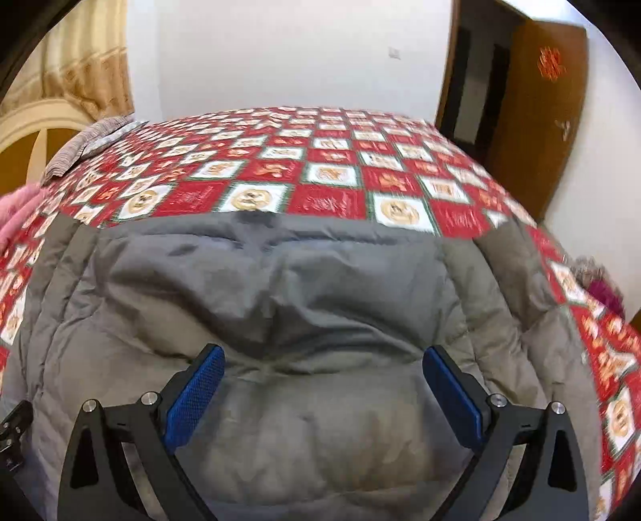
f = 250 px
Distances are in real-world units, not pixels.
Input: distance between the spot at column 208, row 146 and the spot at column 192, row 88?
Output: About 179.2 centimetres
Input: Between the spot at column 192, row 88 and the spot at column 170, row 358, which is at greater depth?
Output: The spot at column 192, row 88
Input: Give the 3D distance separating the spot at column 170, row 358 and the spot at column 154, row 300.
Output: About 3.4 centimetres
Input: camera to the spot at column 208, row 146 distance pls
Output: About 48.9 centimetres
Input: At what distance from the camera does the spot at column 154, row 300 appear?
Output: About 11.7 centimetres
